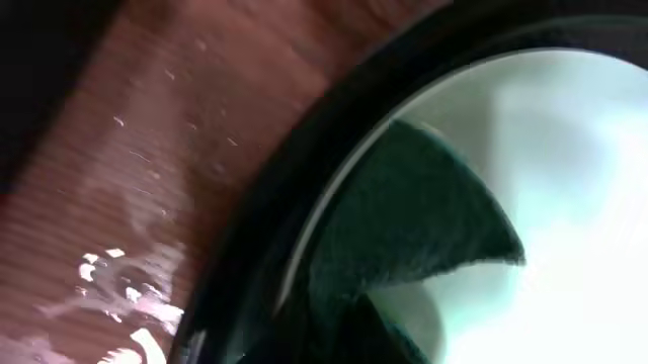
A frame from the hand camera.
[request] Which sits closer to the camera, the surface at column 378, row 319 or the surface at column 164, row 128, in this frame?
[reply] the surface at column 378, row 319
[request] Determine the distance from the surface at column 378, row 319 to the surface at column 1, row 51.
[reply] about 0.121m
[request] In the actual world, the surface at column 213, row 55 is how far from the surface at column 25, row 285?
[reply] about 0.088m
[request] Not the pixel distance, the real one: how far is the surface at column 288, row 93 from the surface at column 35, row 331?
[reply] about 0.104m
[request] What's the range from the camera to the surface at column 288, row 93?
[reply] about 0.108m
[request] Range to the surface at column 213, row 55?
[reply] about 0.102m
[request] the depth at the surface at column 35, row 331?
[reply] about 0.096m
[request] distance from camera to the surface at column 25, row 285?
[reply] about 0.095m
